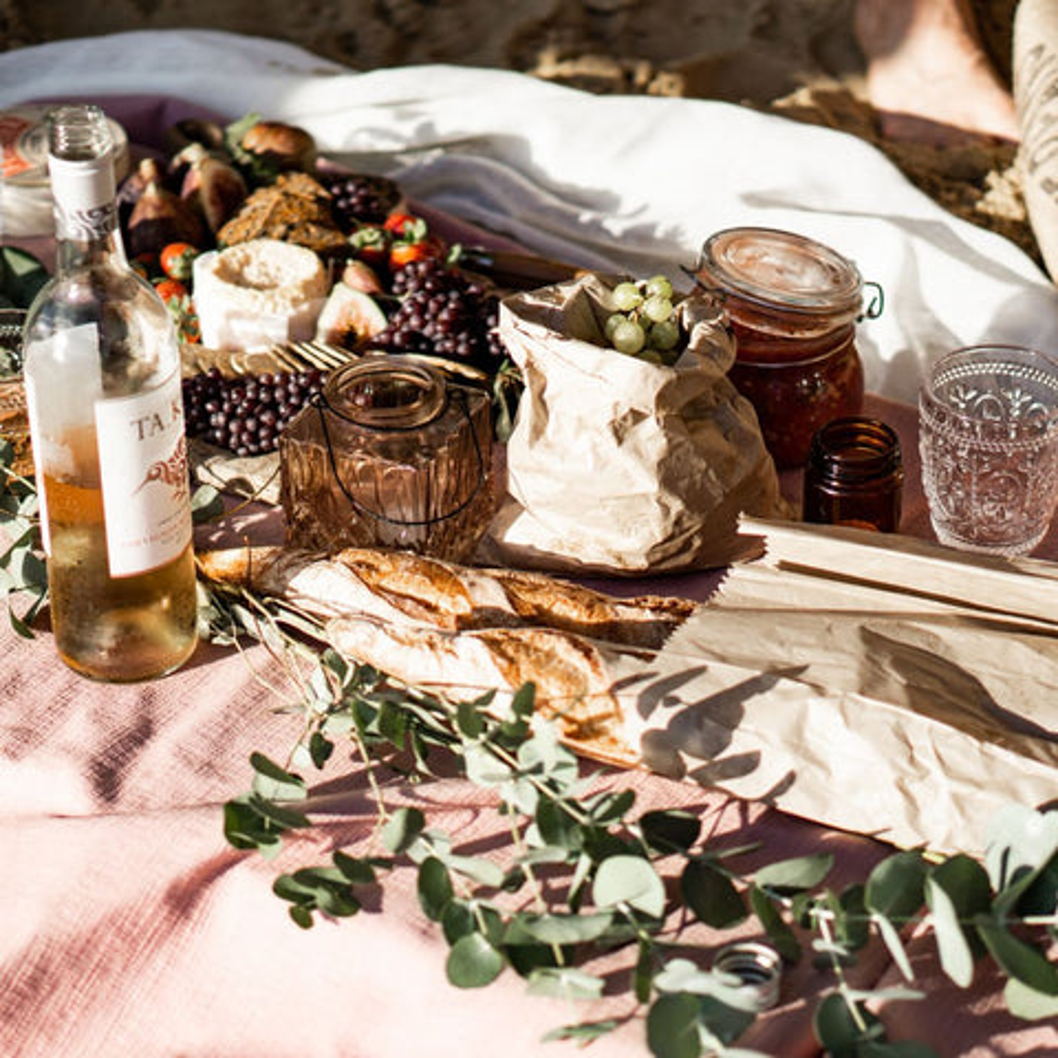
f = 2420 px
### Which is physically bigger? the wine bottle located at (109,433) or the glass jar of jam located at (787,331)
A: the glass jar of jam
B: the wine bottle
B

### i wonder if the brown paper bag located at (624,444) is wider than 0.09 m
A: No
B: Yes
B

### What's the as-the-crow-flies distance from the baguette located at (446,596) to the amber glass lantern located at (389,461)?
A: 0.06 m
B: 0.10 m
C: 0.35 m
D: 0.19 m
B

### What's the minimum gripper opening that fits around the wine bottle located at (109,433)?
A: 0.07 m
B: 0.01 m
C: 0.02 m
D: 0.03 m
A

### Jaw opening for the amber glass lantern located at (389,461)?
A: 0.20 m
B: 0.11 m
B

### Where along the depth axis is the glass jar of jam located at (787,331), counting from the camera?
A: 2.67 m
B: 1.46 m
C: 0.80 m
B

